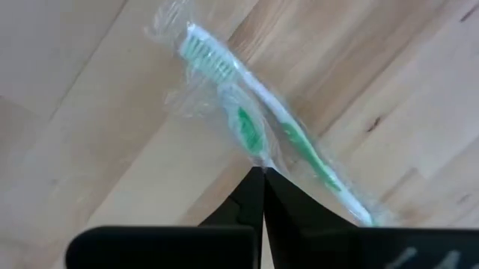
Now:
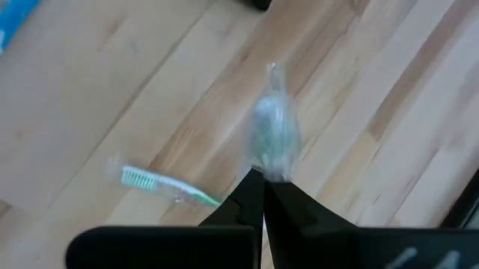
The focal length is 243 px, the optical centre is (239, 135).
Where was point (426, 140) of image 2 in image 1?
out of view
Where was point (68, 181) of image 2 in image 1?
[82, 62]
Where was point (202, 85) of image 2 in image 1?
out of view
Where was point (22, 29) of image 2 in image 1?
out of view
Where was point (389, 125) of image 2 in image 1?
out of view
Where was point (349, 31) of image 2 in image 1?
out of view
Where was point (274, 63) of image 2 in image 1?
out of view
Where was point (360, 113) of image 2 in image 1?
out of view
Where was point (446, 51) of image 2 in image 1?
out of view
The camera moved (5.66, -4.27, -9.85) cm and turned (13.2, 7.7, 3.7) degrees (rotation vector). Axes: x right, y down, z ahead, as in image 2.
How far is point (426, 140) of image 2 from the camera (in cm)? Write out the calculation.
Match in image 1: out of view, so can't triangulate
Estimated depth: about 33.0 cm
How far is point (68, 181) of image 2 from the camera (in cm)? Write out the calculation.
Match in image 1: (82, 62)
Lens distortion: small
With the camera's turn undone = (82, 62) rotated by (-13.2, -7.7, -3.7) degrees = (36, 128)
Shift in y = 128 - 181 = -53 px
Pixels from centre = 128 - 135 = -7 px
Depth = (focal length * move down - pixels from centre * move ahead) / shift = (243 * (-4.27) - (-7) * (-9.85)) / (-53) = (-1037.61 - 68.95) / (-53) = -1106.56 / (-53) = 20.9 cm
